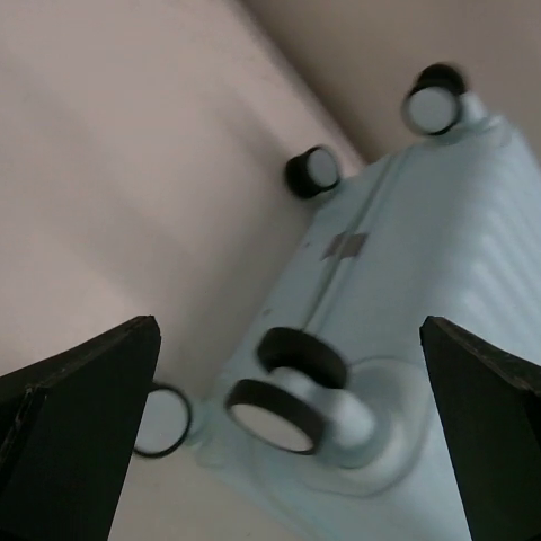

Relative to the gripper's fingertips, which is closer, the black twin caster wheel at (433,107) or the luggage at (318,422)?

the luggage

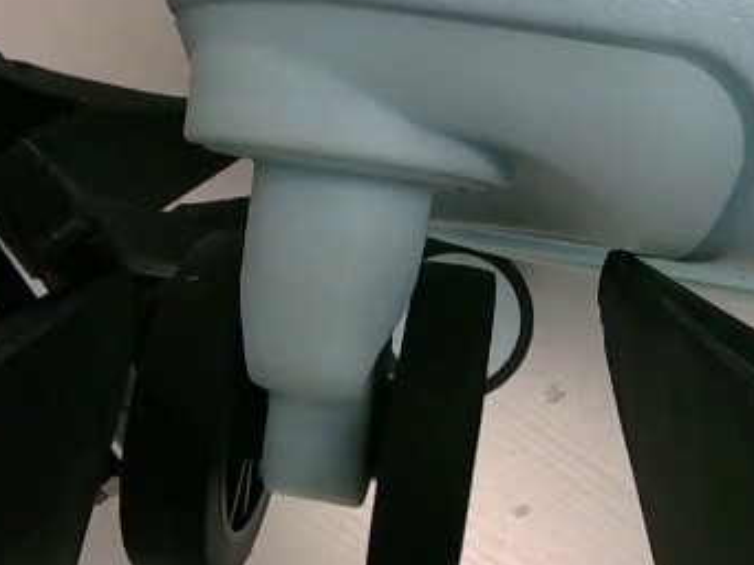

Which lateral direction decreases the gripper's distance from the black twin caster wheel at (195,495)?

left

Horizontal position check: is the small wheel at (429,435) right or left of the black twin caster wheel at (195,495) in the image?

right

